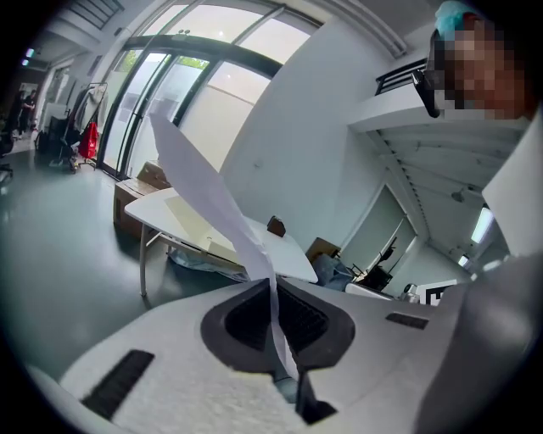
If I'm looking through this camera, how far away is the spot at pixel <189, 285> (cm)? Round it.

98 cm

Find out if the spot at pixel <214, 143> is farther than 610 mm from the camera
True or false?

True

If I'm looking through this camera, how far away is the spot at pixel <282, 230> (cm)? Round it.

107 cm

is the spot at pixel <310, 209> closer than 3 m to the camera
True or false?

True

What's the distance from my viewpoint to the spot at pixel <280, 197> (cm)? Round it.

163 cm

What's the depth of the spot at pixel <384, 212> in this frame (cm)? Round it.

221 cm

